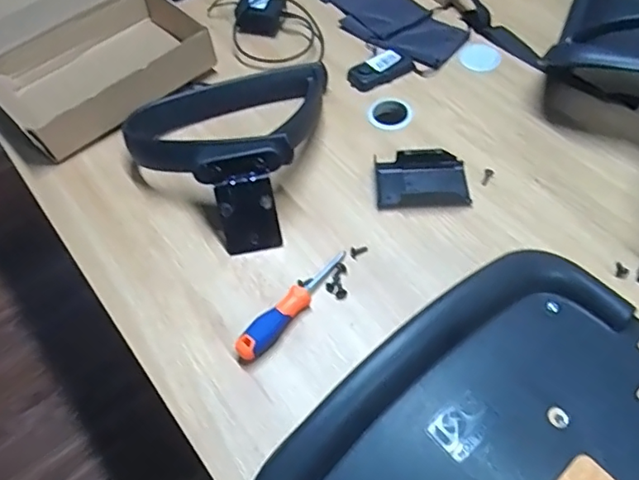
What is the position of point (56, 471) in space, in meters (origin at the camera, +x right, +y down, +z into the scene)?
(-0.649, 0.570, 1.337)

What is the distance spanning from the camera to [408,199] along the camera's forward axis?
751mm

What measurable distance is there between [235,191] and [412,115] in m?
0.337

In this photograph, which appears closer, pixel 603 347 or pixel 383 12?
pixel 603 347

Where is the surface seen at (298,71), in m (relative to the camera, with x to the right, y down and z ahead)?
(-0.032, -0.263, 0.848)

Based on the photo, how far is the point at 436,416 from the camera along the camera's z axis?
49.6 centimetres

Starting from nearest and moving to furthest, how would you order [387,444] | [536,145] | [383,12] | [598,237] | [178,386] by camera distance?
1. [387,444]
2. [178,386]
3. [598,237]
4. [536,145]
5. [383,12]

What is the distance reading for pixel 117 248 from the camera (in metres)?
0.787

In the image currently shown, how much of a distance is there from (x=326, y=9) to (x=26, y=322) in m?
1.242

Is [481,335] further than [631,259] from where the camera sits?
No

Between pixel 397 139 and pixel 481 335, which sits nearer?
pixel 481 335

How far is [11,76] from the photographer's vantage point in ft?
3.026

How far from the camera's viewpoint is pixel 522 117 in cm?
84.6

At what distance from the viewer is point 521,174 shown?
77.2 cm

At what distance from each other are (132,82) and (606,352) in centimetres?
73.8

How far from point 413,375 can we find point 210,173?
1.148 feet

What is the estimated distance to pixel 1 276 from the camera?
1.720m

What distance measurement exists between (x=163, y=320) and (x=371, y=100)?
0.474 metres

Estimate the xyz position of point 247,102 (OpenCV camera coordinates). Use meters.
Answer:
(-0.114, -0.219, 0.861)

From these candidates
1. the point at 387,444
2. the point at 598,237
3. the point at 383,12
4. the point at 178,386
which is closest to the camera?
the point at 387,444

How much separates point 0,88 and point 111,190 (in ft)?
0.978

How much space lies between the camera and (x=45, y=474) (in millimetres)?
1336

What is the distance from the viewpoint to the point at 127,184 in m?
0.834
